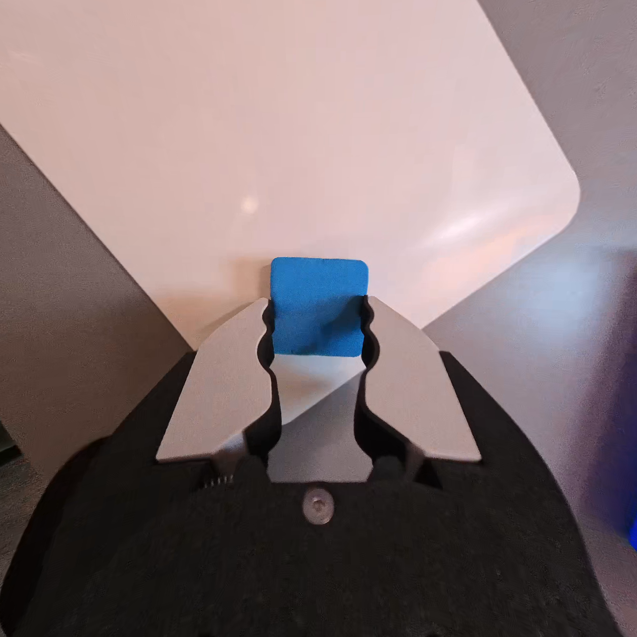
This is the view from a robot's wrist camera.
> Is the spot at pixel (388, 11) nearer than 0.07 metres to the camera or not?
Options: No | Yes
No
> what depth is the spot at pixel (42, 218) at
Options: 0.151 metres | 0.216 metres
0.151 metres
> How far does the spot at pixel (565, 101) lie from the point of view of this shot?
Options: 0.242 metres | 0.047 metres | 0.140 metres | 0.081 metres
0.140 metres
> Please determine how far apart the spot at pixel (388, 11) and the spot at pixel (565, 101) are.
Options: 0.019 metres | 0.034 metres | 0.103 metres | 0.059 metres
0.103 metres
> Which one is less deep in the scene, the spot at pixel (207, 398) or the spot at pixel (430, 84)?
Options: the spot at pixel (430, 84) | the spot at pixel (207, 398)
the spot at pixel (207, 398)
> Need depth of the spot at pixel (391, 49) from the camera.
Options: 0.618 metres | 0.137 metres | 0.291 metres
0.137 metres
> Estimate the camera's range to the spot at pixel (207, 283).
Options: 0.070 metres | 0.156 metres | 0.105 metres
0.156 metres
